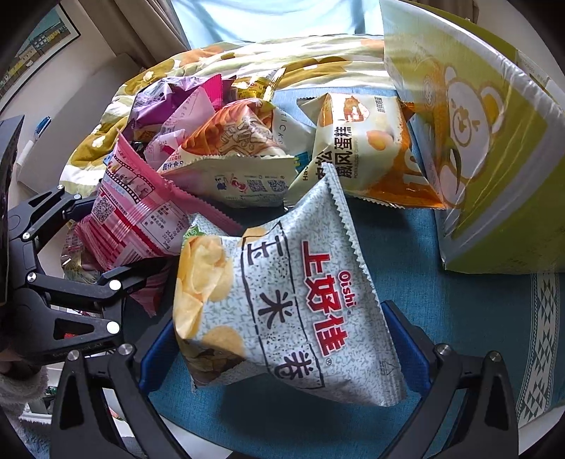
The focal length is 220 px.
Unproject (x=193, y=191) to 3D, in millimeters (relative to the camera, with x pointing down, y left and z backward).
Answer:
(-33, 59, -133)

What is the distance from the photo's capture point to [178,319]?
0.246ft

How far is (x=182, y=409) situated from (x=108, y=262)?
13.3 centimetres

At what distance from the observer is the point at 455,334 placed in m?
0.100

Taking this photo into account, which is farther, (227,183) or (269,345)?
(227,183)

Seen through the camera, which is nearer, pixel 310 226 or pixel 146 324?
pixel 310 226

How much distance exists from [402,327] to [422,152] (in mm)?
141

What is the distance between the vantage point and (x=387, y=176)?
0.107m

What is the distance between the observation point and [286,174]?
0.106 meters

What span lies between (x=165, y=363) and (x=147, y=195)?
0.302 feet

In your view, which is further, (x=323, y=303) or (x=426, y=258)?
(x=426, y=258)

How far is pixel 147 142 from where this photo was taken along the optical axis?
0.640 ft

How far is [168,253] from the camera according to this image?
12.1cm

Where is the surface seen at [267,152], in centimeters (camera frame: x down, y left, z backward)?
(-4.4, 0.8, -10.1)

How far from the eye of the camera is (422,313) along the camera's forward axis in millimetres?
114

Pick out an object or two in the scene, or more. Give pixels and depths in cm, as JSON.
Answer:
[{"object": "blue cloth", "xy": [411, 259], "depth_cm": 13.0}, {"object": "grey chips bag", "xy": [283, 300], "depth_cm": 7.6}]

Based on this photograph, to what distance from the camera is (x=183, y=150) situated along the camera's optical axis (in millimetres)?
124

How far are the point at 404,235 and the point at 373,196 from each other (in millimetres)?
46
